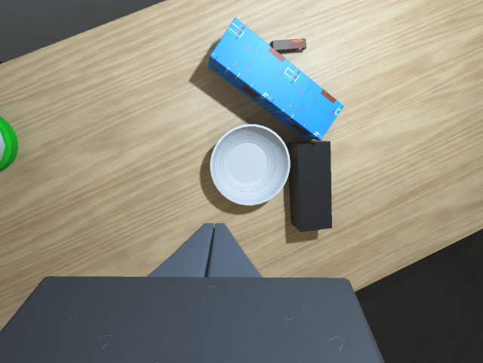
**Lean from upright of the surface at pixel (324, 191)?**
Roughly 90°.

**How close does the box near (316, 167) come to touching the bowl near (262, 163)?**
Roughly 0.3 inches.

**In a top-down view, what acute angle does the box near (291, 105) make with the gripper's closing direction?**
Roughly 34°.

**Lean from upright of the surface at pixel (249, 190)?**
Roughly 45°.

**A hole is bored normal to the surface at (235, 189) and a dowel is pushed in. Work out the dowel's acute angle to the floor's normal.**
Roughly 48°.

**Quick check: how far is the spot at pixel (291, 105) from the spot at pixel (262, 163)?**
Roughly 4.4 inches.

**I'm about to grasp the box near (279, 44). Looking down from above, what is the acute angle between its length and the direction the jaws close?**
Roughly 7°.

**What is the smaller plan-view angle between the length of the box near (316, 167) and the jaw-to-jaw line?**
Roughly 85°.

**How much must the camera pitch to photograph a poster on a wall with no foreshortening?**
Roughly 76°.

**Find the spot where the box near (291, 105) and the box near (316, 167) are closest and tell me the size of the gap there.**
Roughly 0.2 inches.

